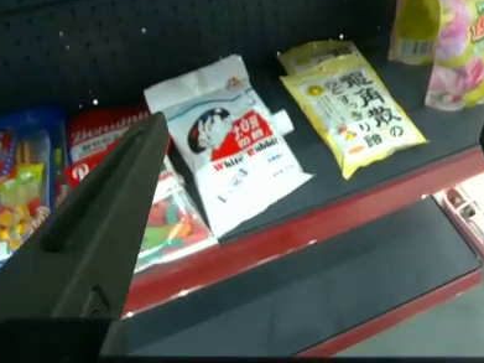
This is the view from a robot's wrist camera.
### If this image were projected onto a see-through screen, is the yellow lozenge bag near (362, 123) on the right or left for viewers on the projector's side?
Right

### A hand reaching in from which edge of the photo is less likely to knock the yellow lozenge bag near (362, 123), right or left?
Left

